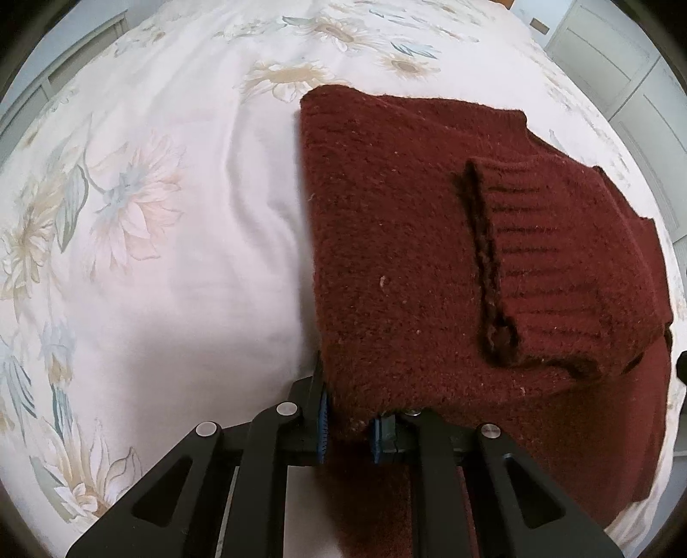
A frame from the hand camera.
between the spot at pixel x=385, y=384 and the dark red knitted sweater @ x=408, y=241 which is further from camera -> the dark red knitted sweater @ x=408, y=241
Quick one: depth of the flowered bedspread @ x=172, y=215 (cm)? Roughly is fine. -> 11 cm
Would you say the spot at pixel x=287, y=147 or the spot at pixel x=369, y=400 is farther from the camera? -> the spot at pixel x=287, y=147
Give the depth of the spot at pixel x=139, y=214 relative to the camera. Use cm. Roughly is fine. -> 10 cm
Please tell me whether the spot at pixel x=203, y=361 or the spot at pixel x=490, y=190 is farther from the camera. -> the spot at pixel x=490, y=190
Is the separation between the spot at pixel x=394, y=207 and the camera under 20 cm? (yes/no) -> yes
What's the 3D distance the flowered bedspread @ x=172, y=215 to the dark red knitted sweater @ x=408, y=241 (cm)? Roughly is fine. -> 11 cm
